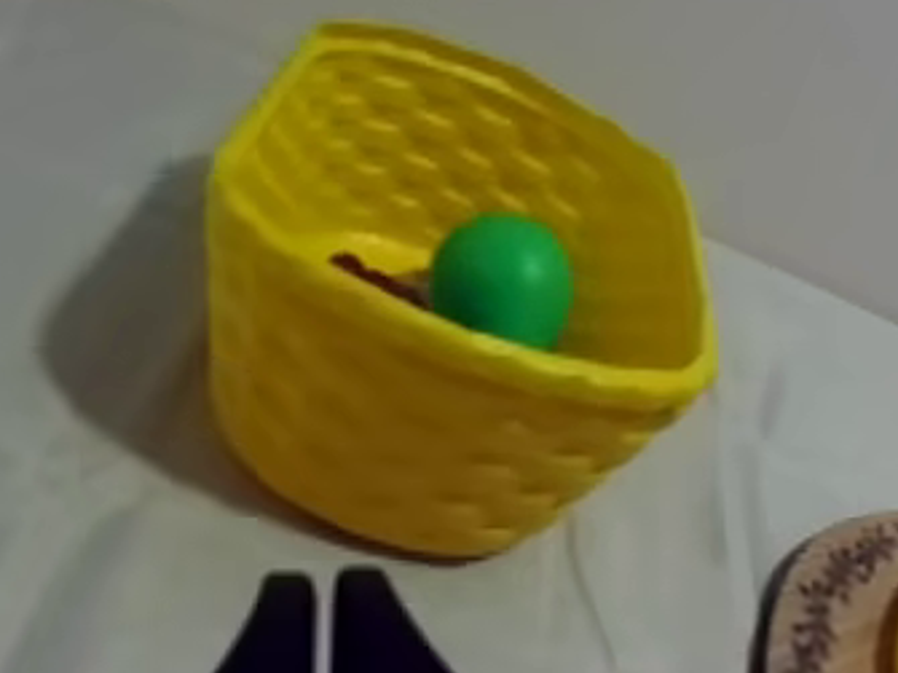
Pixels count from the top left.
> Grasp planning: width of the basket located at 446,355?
16.9 centimeters
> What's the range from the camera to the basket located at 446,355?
31.1 centimeters
